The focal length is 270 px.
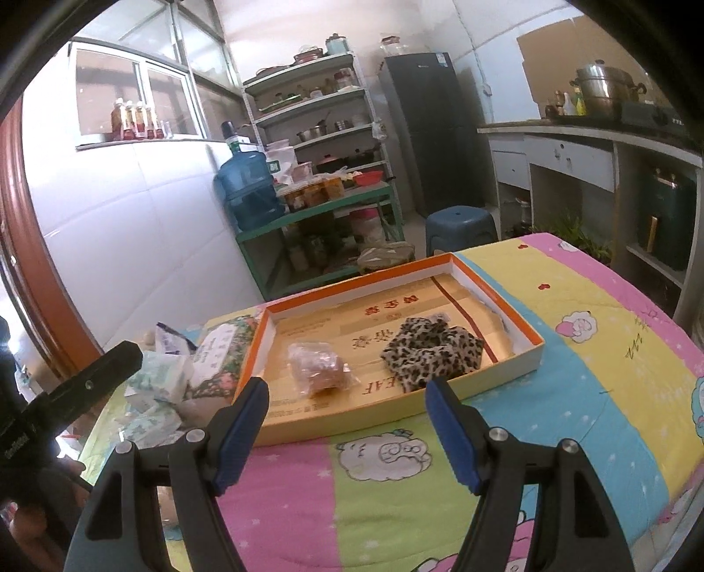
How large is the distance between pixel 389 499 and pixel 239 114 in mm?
2860

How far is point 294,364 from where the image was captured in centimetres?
26.3

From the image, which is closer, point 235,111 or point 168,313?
point 168,313

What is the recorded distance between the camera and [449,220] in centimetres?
102.3

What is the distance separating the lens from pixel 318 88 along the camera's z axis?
1873mm

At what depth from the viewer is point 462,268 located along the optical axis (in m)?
0.355

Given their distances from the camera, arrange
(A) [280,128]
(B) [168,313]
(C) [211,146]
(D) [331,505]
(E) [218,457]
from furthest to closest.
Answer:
1. (A) [280,128]
2. (C) [211,146]
3. (B) [168,313]
4. (D) [331,505]
5. (E) [218,457]

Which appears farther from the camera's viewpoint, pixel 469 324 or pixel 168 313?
pixel 168 313

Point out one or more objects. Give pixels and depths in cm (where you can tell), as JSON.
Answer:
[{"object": "floral pack", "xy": [225, 352], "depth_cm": 28.6}, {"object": "blue water jug", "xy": [249, 193]}, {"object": "orange-rimmed shallow box", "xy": [524, 328], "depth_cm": 22.2}, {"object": "blue stool", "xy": [460, 224], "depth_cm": 97.3}, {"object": "leopard-print scrunchie", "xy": [434, 352], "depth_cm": 22.0}, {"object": "colourful cartoon cloth", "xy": [594, 365]}]

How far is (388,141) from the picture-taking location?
213.4 cm

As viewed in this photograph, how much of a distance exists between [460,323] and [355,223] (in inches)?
66.07

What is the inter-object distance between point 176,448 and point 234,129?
1.454 metres

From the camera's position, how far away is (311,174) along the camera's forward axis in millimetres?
1725

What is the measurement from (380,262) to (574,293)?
819 mm

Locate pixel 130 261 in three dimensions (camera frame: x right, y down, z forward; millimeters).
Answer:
(-596, -127, 552)

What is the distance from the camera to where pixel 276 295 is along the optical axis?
1610 mm

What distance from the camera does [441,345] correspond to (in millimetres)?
243

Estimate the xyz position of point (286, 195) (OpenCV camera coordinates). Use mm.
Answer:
(-306, -555, 1230)
